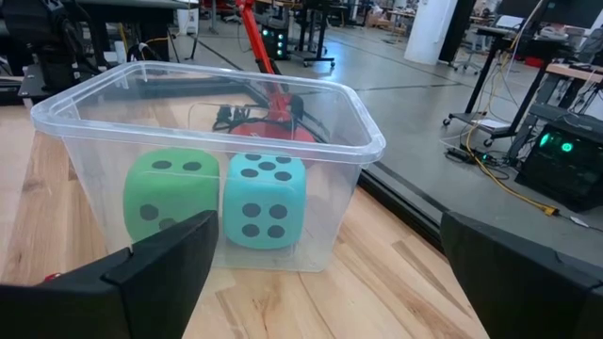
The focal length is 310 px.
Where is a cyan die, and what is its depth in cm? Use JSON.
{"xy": [265, 187], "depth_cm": 24.0}
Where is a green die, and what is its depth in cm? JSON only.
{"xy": [172, 179], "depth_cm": 23.3}
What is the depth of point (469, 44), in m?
6.272
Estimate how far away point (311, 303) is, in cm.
27.8
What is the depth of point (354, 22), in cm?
613.9
